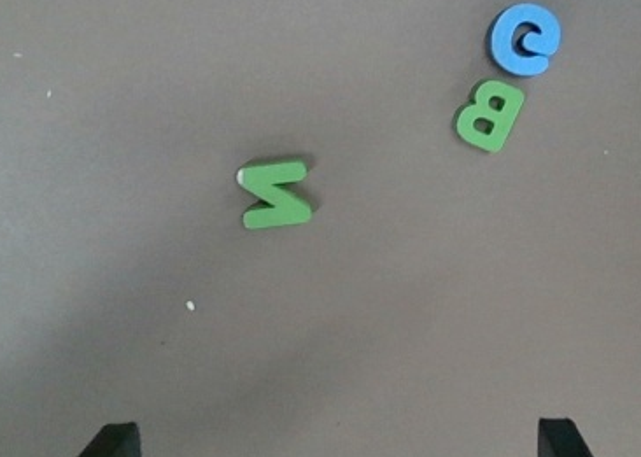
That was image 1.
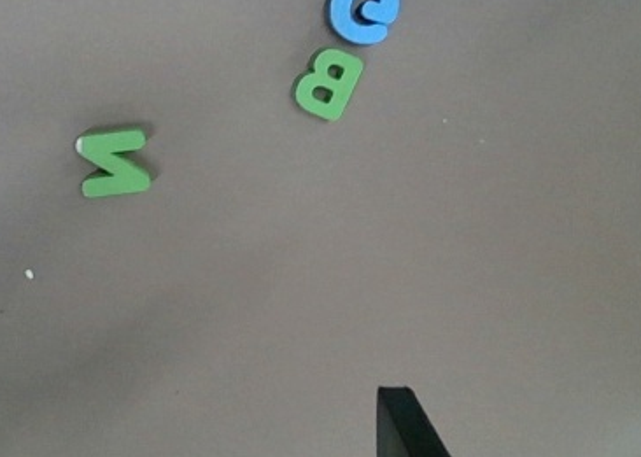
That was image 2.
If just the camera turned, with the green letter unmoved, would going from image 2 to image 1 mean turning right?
no
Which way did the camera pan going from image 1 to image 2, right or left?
right
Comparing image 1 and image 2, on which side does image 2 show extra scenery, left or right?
right
